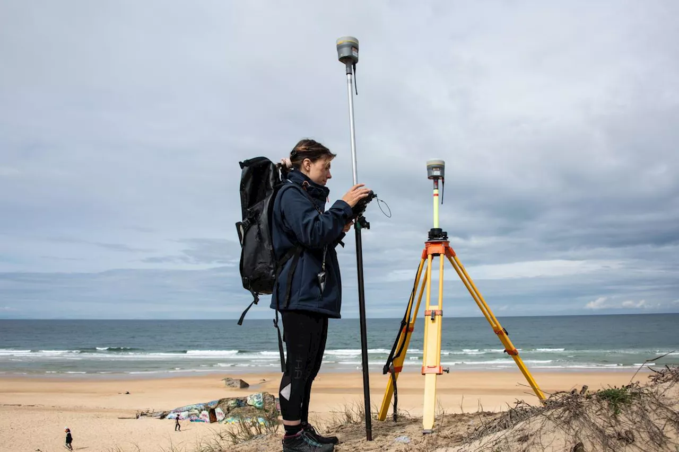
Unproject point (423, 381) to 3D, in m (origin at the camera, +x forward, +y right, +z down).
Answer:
(15.21, 2.61, 4.83)

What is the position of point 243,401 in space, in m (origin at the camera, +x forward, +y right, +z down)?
(8.91, -1.75, 3.21)

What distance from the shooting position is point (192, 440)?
7570mm

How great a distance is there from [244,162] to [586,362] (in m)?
22.8

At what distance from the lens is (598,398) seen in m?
2.36

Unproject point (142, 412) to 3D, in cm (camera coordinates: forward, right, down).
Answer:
(1091, -439, 416)

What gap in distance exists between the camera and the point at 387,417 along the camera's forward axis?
148 inches

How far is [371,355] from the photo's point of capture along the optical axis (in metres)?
25.5

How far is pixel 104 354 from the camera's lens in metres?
29.7

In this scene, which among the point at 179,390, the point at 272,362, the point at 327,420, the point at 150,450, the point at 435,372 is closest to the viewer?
the point at 435,372

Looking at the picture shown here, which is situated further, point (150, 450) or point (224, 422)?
point (224, 422)

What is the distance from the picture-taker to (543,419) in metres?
2.36

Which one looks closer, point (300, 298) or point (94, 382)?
point (300, 298)

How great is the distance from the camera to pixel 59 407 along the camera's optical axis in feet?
39.9

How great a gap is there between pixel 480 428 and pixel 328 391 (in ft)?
40.8

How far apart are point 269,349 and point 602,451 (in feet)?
106

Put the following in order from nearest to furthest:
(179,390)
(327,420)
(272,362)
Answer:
(327,420)
(179,390)
(272,362)

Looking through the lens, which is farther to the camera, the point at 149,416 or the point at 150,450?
the point at 149,416

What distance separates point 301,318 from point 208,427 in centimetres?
687

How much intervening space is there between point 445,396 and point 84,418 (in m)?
8.26

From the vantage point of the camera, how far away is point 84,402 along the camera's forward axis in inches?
519

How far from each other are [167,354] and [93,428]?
2296cm

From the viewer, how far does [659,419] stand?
2.14 meters
